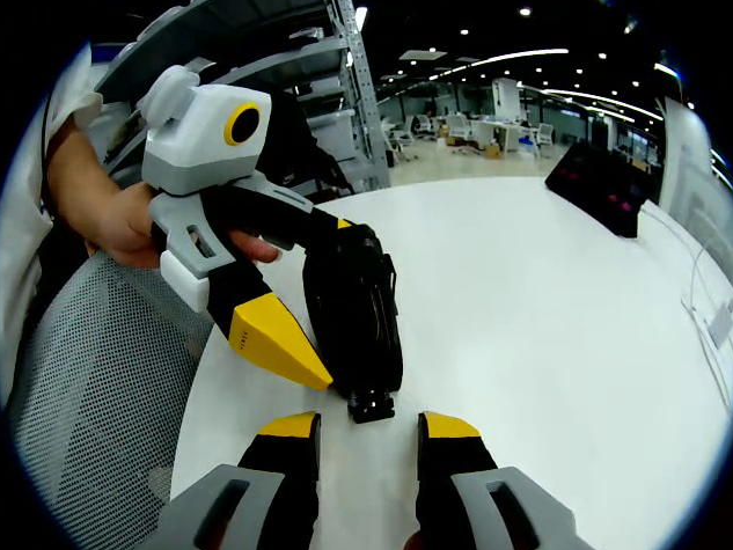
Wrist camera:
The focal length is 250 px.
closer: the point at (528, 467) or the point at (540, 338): the point at (528, 467)
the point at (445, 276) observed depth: 22 cm
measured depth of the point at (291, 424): 9 cm
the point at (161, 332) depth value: 18 cm
